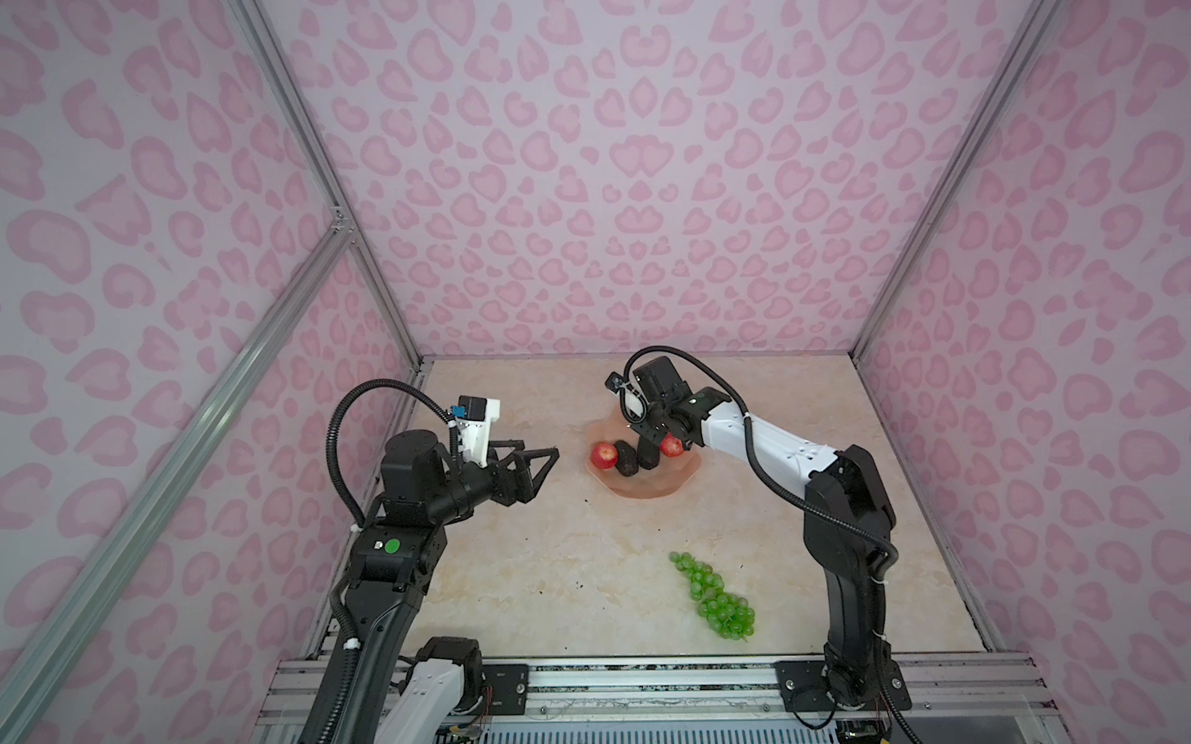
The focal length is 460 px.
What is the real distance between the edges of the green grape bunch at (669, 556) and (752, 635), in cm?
18.8
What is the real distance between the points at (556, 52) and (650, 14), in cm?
16.0
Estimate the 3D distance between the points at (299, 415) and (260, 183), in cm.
38.9
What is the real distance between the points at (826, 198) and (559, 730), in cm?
108.2
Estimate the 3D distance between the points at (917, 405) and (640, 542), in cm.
70.4
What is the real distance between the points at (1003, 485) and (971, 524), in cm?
11.6
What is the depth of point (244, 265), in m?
0.722
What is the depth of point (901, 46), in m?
0.757
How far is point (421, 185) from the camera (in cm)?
92.0
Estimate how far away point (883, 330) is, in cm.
116.4
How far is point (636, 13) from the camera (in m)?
0.730
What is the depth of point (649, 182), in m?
0.930
